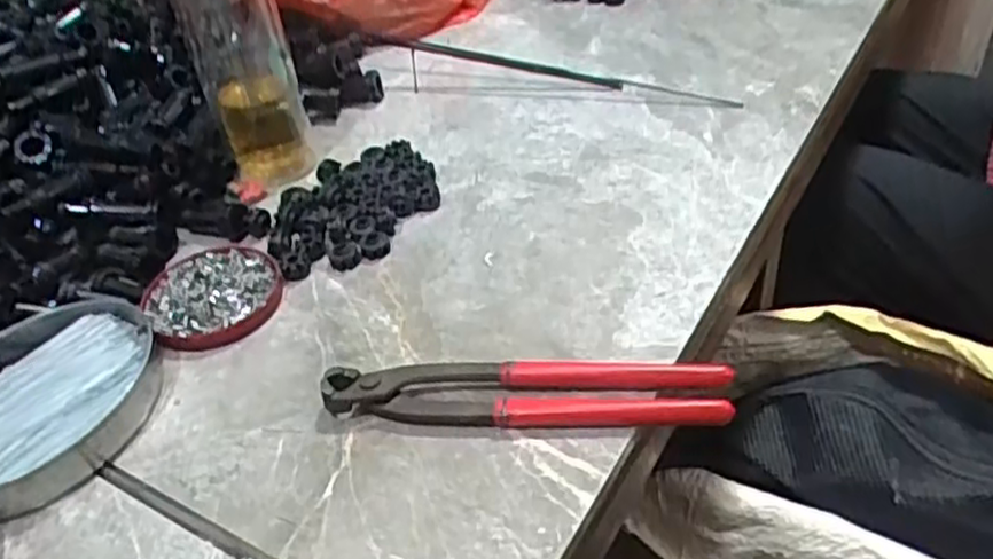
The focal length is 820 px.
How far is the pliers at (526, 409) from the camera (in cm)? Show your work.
Edge pixels: (320, 383), (730, 383)
Physical span parallel to the image plane ≈ 20.8 cm
Span in the image = 730 − 320 = 410 px
Depth = focal length × physical span ÷ span in the image = 820 × 20.8 ÷ 410 = 41.6 cm
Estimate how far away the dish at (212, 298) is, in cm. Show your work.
Edge pixels: (140, 300), (281, 299)
Physical span parallel to the image plane ≈ 8.7 cm
Span in the image = √((281 − 140)² + (300 − 299)²) = 141 px
Depth = focal length × physical span ÷ span in the image = 820 × 8.7 ÷ 141 = 50.6 cm
